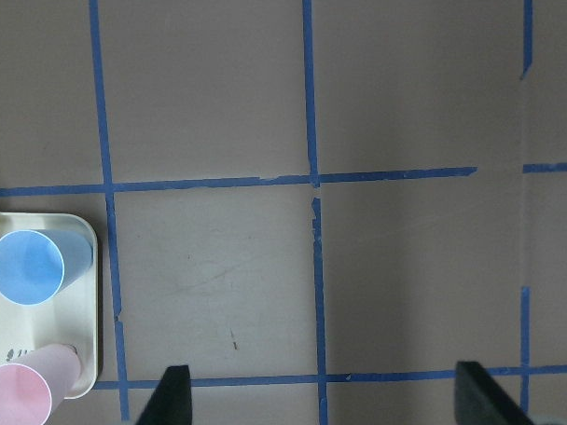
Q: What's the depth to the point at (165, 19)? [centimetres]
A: 48.9 cm
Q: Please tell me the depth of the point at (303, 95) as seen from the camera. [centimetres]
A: 49.1 cm
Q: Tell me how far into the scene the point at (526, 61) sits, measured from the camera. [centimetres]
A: 48.2 cm
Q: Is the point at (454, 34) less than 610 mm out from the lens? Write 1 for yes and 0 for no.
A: 1
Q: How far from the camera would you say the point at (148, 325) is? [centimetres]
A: 51.7 cm
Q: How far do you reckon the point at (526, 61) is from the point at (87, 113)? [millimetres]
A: 500 mm
